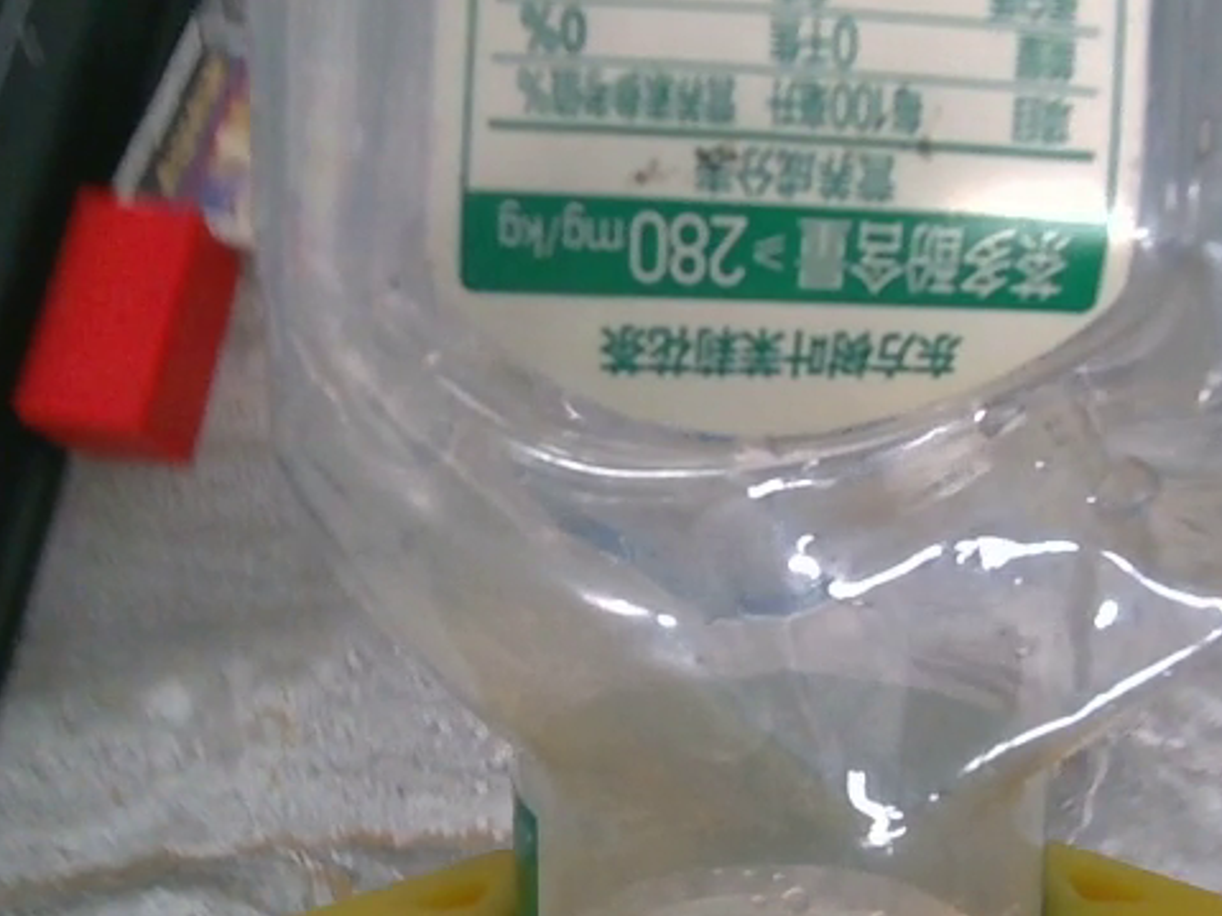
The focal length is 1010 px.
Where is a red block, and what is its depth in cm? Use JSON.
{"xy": [128, 320], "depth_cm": 24.0}
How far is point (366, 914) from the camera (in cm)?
7.5
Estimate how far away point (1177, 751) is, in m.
0.27
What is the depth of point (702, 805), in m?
0.07
